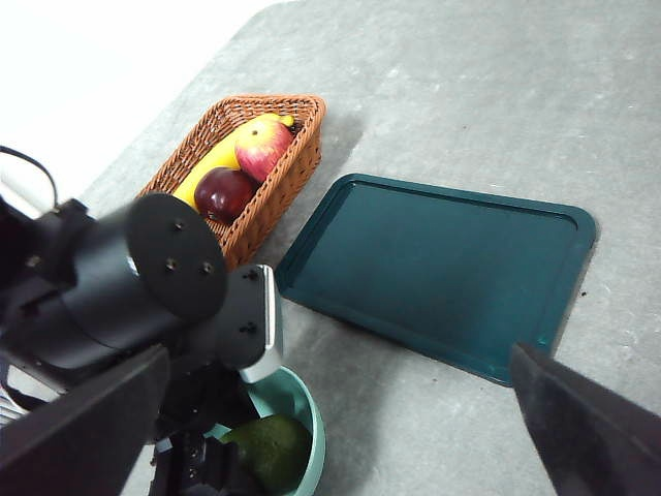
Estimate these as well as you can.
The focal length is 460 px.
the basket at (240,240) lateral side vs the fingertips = left
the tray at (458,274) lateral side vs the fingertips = right
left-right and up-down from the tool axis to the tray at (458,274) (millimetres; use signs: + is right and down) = 102, 94
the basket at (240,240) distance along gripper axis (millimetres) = 350
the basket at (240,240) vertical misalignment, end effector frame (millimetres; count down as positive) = 97
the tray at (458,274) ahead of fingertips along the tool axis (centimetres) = 25.9
